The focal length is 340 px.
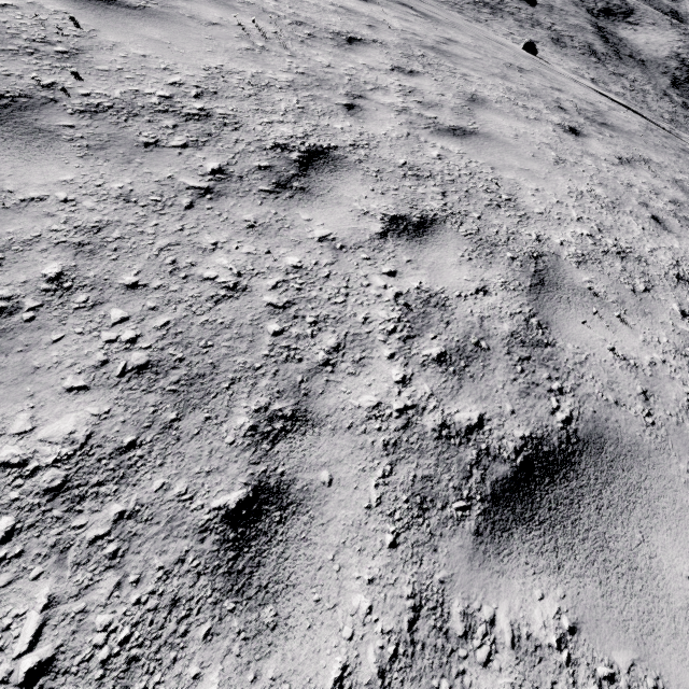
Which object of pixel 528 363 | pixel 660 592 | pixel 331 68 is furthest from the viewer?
pixel 331 68

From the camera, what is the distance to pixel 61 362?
1.49 m

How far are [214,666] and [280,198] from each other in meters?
2.52

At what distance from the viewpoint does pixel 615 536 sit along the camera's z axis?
1.64 m

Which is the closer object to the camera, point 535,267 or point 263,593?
point 263,593

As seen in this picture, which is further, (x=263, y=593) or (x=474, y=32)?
(x=474, y=32)

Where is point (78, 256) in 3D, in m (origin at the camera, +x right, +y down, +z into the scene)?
(-1.39, -0.46, 1.80)

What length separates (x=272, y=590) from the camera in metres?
1.22

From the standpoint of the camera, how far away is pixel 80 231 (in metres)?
1.89

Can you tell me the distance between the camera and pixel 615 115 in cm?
897

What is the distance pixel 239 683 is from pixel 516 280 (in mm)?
2778

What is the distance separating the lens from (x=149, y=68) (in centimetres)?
307

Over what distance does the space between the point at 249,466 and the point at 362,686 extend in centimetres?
82

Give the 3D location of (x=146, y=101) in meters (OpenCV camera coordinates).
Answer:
(-1.59, -1.95, 2.77)

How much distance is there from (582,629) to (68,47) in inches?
202

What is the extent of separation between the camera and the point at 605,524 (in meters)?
1.67

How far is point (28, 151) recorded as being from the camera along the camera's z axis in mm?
2133

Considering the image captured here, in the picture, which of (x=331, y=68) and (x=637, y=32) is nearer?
(x=331, y=68)

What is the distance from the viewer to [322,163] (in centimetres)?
293

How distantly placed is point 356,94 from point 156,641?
16.3 ft

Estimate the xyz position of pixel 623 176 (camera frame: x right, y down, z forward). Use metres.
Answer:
(4.31, -2.60, 5.31)

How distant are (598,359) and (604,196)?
10.6 ft

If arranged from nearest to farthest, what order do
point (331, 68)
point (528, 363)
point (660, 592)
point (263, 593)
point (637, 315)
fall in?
point (263, 593), point (660, 592), point (528, 363), point (637, 315), point (331, 68)
